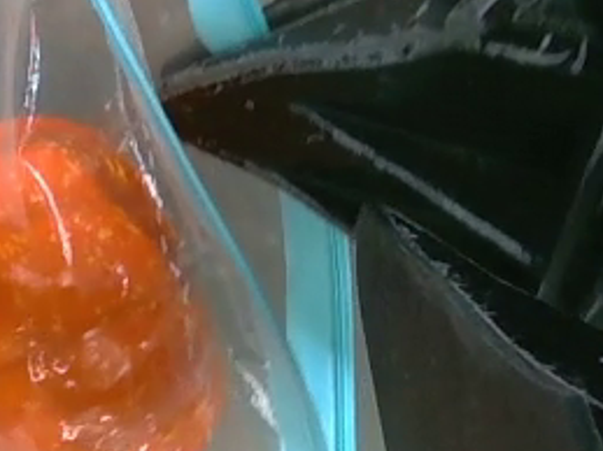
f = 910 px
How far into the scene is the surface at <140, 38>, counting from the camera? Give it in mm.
251 millimetres.
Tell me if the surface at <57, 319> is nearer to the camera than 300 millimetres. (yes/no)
Yes.
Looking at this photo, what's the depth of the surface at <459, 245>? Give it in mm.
150 millimetres.
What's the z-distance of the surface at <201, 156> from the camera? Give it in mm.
249 millimetres.
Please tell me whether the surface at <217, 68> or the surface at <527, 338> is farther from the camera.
The surface at <217, 68>.
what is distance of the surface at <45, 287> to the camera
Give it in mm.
171 millimetres.
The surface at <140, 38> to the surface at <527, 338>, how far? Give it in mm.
177 millimetres.
